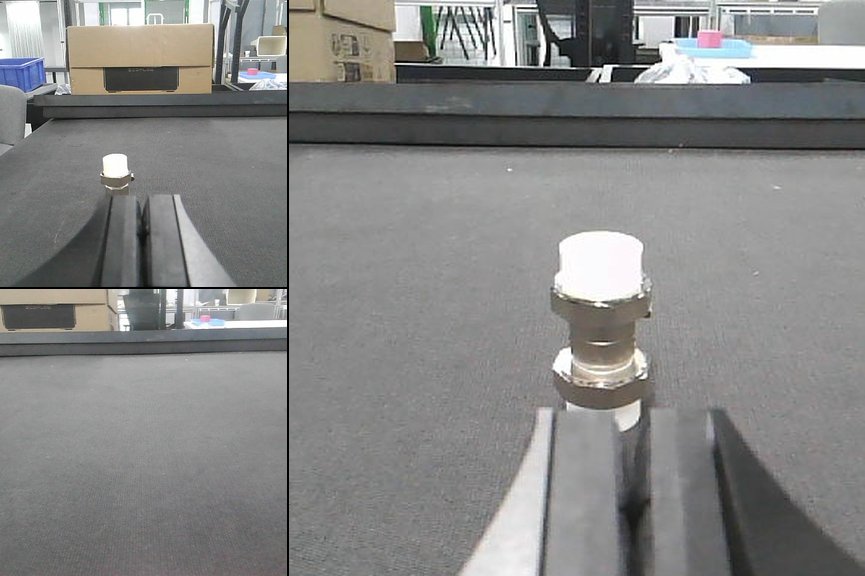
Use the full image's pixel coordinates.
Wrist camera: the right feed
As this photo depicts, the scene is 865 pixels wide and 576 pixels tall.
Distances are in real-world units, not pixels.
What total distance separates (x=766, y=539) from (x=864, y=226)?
613mm

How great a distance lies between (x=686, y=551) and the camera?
0.081m

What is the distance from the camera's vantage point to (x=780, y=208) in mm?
693

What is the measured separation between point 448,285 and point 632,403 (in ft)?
0.702

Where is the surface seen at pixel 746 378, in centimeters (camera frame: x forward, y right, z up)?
(40.8, 9.6, -5.1)

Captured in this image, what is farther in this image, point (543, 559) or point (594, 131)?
point (594, 131)

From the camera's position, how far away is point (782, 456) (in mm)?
345

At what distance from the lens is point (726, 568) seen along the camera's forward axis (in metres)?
0.078

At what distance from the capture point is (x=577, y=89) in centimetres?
91.4

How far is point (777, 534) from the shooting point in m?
0.080

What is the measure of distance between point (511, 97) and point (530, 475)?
87.1 centimetres

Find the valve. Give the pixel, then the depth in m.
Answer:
(599, 327), 0.341 m

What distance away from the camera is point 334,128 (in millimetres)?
949

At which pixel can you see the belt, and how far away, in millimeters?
(338, 305), 512 millimeters

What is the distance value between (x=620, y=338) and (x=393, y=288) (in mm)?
239

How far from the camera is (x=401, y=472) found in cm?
33.9

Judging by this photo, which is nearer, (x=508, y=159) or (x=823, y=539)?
(x=823, y=539)

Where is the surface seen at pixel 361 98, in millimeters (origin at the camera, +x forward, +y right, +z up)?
(927, -267, 237)

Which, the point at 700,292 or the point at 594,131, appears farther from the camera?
the point at 594,131
